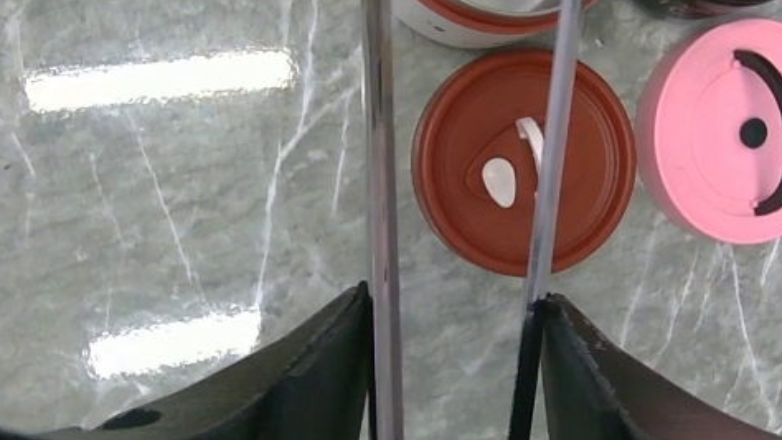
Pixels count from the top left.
end effector lateral offset to the tin located at [454, 7]: Left: 7 mm.
end effector approach distance the tin located at [454, 7]: 142 mm.
